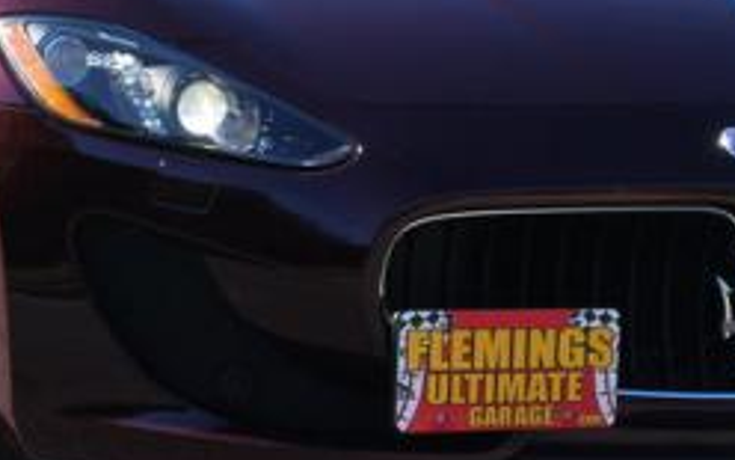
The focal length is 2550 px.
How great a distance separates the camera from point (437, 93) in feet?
11.7

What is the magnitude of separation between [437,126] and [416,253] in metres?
0.18

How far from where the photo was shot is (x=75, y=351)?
3.54 metres

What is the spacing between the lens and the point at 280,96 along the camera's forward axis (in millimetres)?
3531

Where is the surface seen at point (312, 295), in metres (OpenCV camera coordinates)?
(-0.07, 0.09, 3.45)

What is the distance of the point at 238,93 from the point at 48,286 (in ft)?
1.23

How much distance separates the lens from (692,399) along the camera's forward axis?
11.7 ft

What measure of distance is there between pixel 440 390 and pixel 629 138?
1.45 feet

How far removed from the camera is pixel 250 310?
3.49 metres

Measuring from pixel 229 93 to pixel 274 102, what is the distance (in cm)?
6

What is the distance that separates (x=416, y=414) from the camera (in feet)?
11.5

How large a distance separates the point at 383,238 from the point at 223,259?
220 mm

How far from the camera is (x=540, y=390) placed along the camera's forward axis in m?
3.50

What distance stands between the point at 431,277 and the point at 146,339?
0.40 m

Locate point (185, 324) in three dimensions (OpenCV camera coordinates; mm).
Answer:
(-250, 130, 3510)

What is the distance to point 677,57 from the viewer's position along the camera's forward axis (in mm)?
3733

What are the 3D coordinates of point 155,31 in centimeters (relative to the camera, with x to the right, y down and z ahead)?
(-30, -28, 360)

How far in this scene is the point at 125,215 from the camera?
3.49 m
